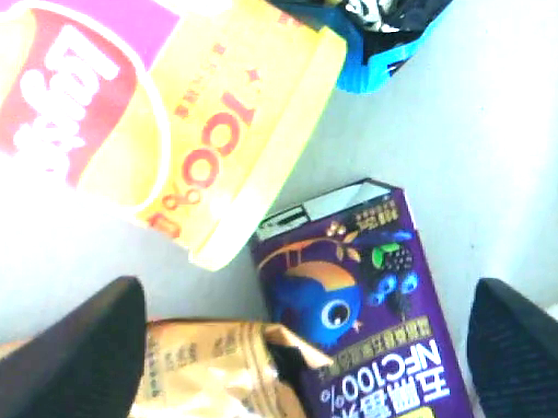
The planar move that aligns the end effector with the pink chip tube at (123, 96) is 4 cm to the left and 5 cm up.
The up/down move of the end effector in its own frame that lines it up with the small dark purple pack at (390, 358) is 4 cm down.
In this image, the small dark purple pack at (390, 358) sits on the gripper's right.
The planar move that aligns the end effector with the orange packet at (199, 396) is 3 cm to the left and 3 cm down.
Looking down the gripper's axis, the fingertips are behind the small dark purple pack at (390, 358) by 3 cm.
